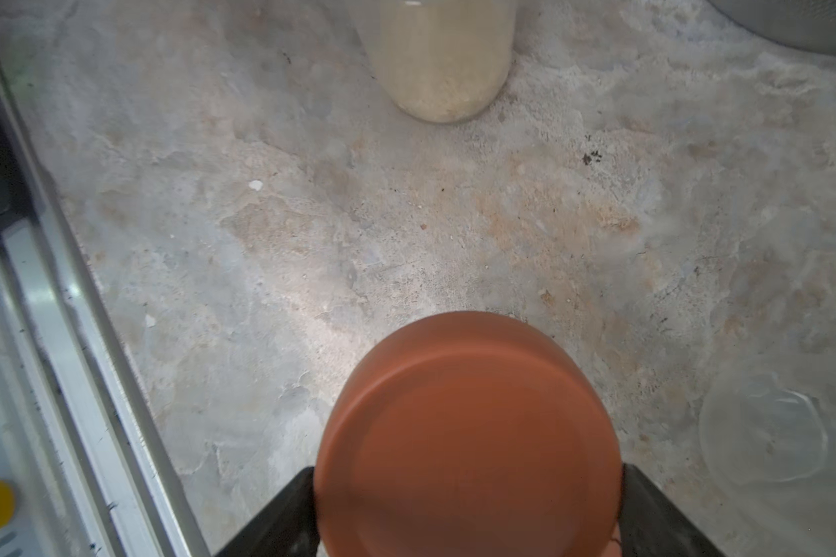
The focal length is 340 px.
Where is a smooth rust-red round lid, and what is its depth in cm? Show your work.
Position in the image: (467, 427)
Endpoints: (322, 441), (617, 441)
Size in pixels = 617 - 322 = 295 px
Actual size: about 7.0 cm
Distance from the camera = focal length * actual size / size in pixels = 340 * 7.0 / 295 = 8.1 cm
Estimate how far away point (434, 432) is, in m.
0.08
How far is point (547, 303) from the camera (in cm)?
20.7
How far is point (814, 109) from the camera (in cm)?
20.3
